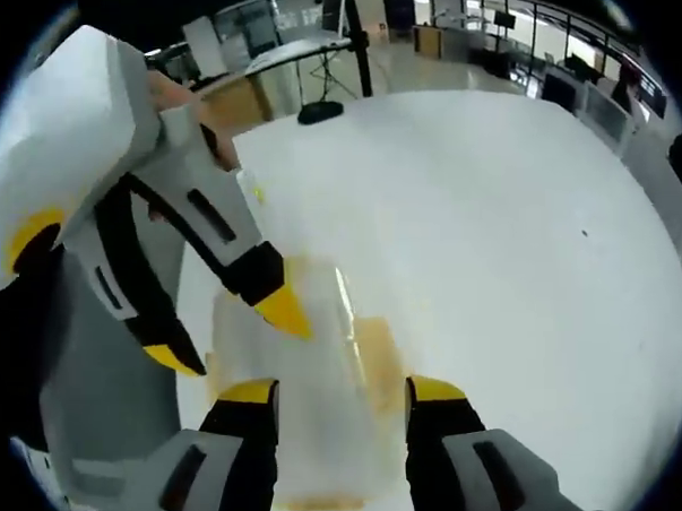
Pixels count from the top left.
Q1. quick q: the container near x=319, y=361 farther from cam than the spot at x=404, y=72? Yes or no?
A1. no

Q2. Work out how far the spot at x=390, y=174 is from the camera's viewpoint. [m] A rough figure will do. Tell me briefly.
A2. In camera coordinates, the spot at x=390, y=174 has a depth of 0.32 m.

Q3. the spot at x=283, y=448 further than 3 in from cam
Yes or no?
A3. yes

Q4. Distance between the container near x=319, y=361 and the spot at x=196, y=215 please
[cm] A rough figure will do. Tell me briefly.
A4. Going straight from the container near x=319, y=361 to the spot at x=196, y=215 covers 17 cm.

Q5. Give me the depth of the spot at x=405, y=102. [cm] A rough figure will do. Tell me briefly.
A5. From the lens, the spot at x=405, y=102 is about 46 cm away.

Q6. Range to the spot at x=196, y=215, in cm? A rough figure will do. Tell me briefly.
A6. The distance from the camera to the spot at x=196, y=215 is 8 cm.

